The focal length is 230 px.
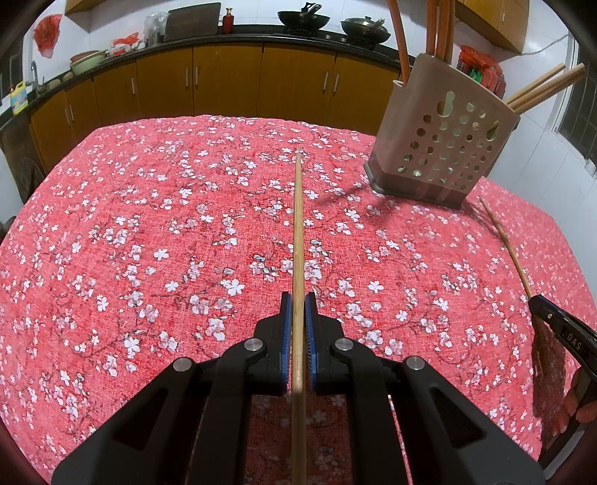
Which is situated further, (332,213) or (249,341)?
(332,213)

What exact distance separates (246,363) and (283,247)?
9.9cm

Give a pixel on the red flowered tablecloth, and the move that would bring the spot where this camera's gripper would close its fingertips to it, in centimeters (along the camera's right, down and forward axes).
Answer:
[149,243], offset (-10.6, -3.4, 1.0)

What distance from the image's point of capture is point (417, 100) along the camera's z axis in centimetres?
14.0

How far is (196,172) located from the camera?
19.8cm

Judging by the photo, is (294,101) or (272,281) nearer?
(272,281)

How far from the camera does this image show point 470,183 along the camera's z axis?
0.204 meters

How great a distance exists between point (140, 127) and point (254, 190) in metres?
0.245

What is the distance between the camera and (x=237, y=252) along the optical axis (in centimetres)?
14.8

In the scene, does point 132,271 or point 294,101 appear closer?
point 132,271

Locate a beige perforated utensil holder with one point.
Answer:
[440,149]

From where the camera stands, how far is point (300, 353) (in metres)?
0.091

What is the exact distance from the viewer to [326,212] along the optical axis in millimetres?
186

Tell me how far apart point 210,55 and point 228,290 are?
4.281 ft

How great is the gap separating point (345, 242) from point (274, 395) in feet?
0.409

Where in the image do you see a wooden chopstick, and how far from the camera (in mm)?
(297, 231), 150 mm

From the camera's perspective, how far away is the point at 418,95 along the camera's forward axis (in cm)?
13.6

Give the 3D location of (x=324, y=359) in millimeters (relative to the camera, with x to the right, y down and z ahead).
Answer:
(9, 39, 69)

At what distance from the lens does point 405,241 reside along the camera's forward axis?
0.179 metres

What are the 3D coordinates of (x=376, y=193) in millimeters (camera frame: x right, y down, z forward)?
(79, -50, 219)
